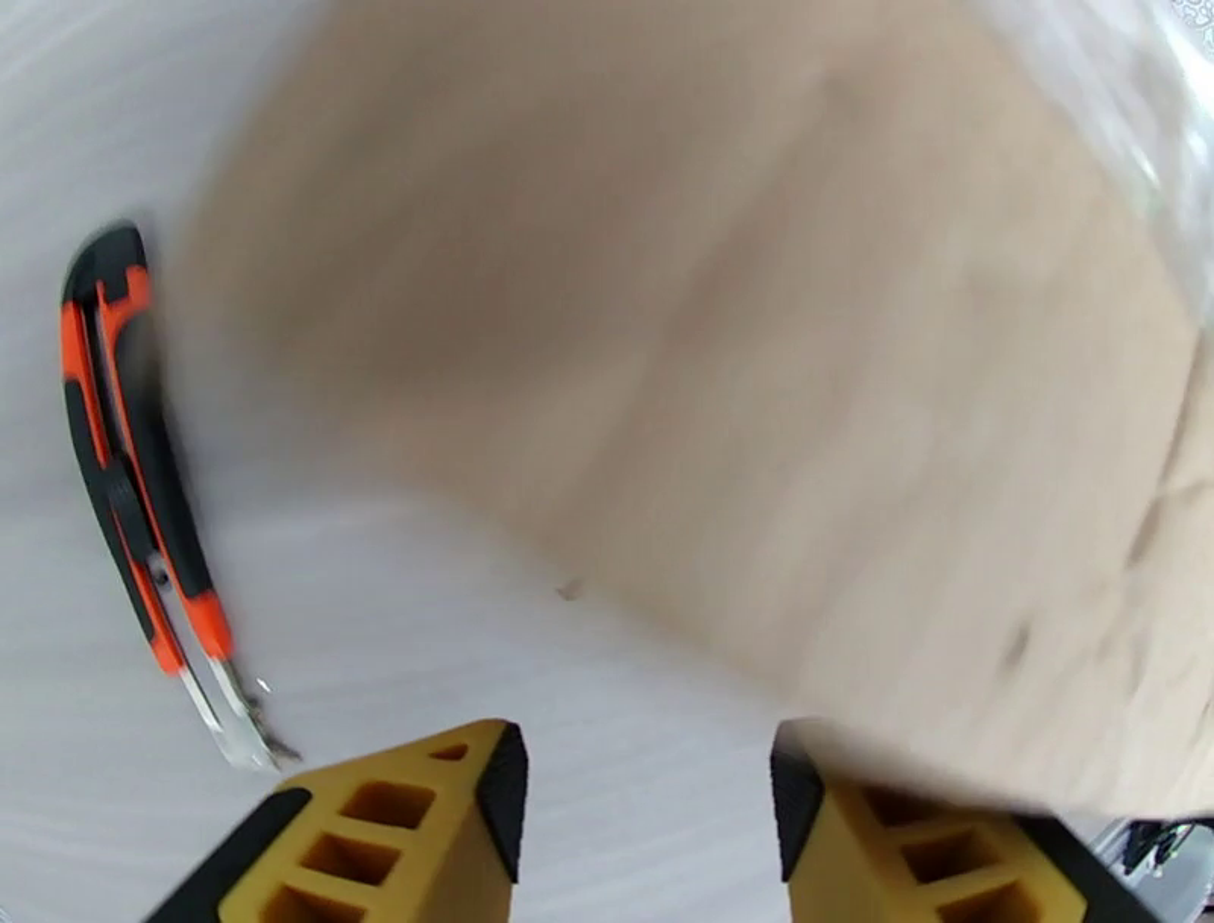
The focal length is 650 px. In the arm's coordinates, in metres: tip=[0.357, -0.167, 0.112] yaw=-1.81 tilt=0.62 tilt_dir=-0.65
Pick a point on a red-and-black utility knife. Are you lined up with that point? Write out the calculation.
Red-and-black utility knife: pixel (111, 386)
Going straight down, the gripper lands at: (549, 626)
Gap right in the picture: about -0.150 m
Gap up in the picture: about 0.070 m
Picture right, in the arm's axes = (cos(yaw), sin(yaw)) = (cos(-1.81), sin(-1.81)) = (-0.237, -0.972)
Picture up, in the arm's axes = (-sin(yaw), cos(yaw)) = (0.972, -0.237)
Move = gap right * picture right + gap up * picture up = -0.150 * (-0.237, -0.972) + 0.070 * (0.972, -0.237) = (0.104, 0.129) m
New position = tip + move = (0.357, -0.167) + (0.104, 0.129) = (0.461, -0.038) m
Length of the move = sqrt(0.104^2 + 0.129^2) = 0.166 m
Lined up (within 0.02 m)? 0.166 >= 0.02, so no
